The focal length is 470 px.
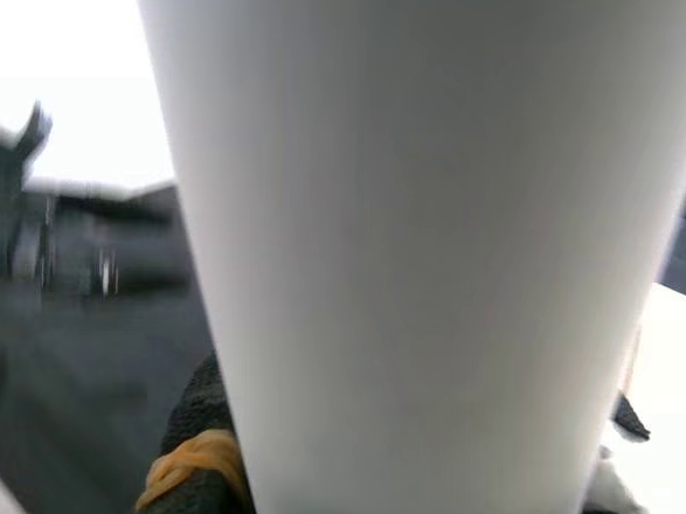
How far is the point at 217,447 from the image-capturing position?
6.8cm

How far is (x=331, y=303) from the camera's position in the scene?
0.052m

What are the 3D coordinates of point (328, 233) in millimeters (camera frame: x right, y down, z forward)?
(-1, -3, 49)

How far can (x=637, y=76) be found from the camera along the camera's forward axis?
46mm

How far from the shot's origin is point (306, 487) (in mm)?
64

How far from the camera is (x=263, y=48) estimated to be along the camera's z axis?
4.5cm

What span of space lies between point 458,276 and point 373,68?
0.073ft

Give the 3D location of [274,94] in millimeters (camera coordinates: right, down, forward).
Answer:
(-7, -16, 46)

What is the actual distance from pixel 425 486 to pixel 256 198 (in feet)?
0.142

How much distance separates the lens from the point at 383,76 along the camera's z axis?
43 millimetres

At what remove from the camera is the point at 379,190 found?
4.6cm

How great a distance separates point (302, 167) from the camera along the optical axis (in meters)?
0.047

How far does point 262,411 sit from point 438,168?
0.130 ft

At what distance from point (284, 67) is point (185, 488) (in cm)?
5.6

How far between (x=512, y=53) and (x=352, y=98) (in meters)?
0.015

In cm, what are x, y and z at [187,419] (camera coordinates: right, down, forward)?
(-2.4, 2.5, 7.1)

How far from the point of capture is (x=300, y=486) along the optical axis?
0.211 feet
